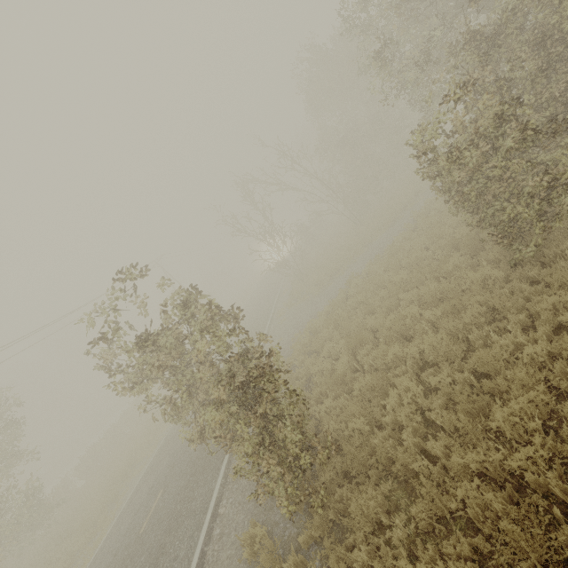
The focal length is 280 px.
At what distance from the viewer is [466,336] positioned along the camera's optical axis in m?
6.80

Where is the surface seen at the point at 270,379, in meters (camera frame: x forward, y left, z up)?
(5.02, 0.24, -1.69)

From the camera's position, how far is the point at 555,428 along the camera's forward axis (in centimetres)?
424

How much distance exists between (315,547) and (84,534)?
50.7 ft

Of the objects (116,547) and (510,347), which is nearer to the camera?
(510,347)

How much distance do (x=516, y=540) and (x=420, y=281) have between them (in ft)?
24.6

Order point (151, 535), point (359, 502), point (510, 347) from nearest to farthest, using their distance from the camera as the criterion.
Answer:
point (359, 502) → point (510, 347) → point (151, 535)

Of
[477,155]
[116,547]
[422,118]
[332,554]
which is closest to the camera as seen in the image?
[332,554]

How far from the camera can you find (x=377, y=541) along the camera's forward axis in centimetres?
466

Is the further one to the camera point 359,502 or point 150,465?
point 150,465

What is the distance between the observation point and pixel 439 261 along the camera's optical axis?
32.2 ft

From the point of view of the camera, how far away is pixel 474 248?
9.09 m

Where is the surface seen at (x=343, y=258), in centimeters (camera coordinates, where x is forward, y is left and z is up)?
(2014, -425, 179)

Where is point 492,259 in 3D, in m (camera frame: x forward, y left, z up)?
(7.64, -5.60, 0.66)

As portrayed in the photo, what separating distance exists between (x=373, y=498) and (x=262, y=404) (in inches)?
102

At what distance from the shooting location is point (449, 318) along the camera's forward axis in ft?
23.6

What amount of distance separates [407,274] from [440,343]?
5006 millimetres

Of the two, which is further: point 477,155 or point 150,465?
point 150,465

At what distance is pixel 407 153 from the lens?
24000mm

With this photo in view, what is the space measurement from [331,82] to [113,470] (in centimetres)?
3210

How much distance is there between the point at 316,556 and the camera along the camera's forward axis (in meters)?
5.14

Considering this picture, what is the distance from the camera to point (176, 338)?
7.00 m

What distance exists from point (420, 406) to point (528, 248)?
419 centimetres
